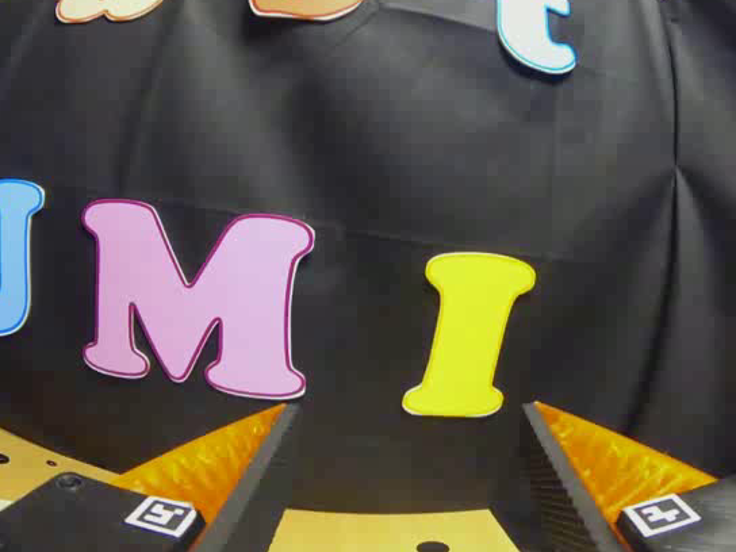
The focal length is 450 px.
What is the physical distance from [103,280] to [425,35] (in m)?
0.66

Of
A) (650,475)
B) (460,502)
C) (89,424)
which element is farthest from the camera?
(460,502)

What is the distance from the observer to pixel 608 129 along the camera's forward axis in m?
0.63

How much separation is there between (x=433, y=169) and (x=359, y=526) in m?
0.73

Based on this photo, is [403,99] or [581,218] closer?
[403,99]

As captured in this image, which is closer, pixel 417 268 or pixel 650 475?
pixel 650 475

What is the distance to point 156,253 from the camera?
57.8cm

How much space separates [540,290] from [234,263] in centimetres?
47.3

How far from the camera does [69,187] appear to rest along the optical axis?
54.5 centimetres

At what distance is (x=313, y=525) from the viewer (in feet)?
2.21

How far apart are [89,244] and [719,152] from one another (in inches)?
41.84

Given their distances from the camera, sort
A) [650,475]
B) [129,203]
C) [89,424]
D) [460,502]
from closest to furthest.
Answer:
[650,475]
[129,203]
[89,424]
[460,502]

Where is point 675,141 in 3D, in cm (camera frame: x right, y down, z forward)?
(58.7, -27.3, 63.5)

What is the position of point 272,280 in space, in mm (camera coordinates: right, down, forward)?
(-137, 10, 612)

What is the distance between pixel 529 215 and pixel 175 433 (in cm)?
71.3

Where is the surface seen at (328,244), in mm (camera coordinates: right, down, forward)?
(-57, -51, 616)

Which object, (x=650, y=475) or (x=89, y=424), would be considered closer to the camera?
(x=650, y=475)

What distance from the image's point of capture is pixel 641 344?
0.68 meters

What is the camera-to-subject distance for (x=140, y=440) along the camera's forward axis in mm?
643

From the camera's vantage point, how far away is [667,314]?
0.65 metres

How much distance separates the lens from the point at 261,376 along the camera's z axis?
63.3 cm

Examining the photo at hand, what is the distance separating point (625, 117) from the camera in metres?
0.63

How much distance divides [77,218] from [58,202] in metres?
0.05
